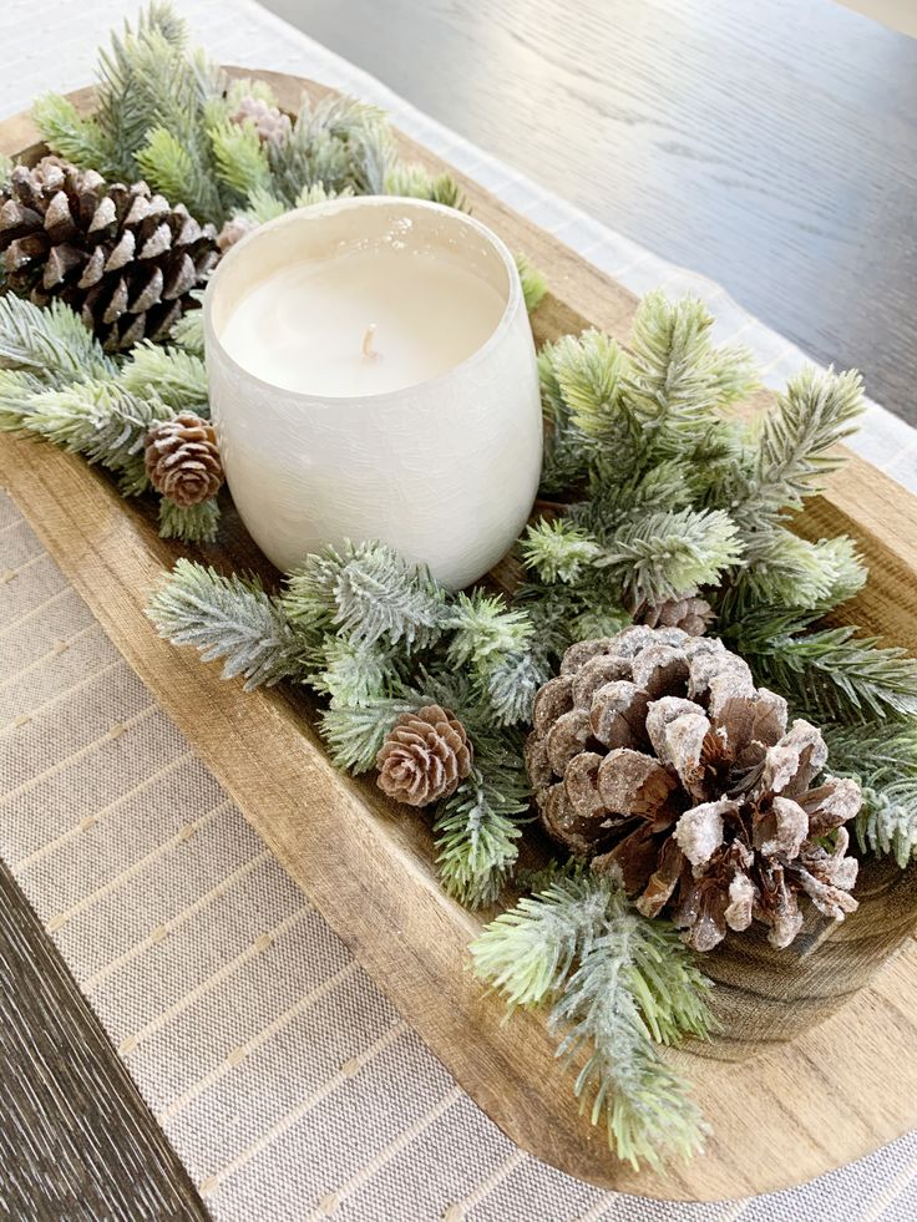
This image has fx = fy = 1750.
> From this vantage point, how far off is the candle rim at [346, 206]?
a: 12.7 in b: 19.2 in
b
> Along the viewing direction, how far away is the white ceramic candle vessel at [376, 383]?
a: 59.0 in b: 106.2 in c: 18.2 in d: 32.8 in
c
> How far is the small pine cone at [690, 785] away from the green pine needle at [606, 1005]?
a: 1.2 in b: 2.1 in
b
> Could you estimate how far the tiny pine cone at [424, 756] is from the camera?
a: 17.0 in b: 34.6 in
a
> Please report the distance between the lens and the green pine needle at [606, 1005].
a: 33.0 in b: 15.4 in
b
> How far from the camera would you say the small pine cone at [690, 785] is?
a: 4.2 in b: 16.0 in c: 8.2 in
b
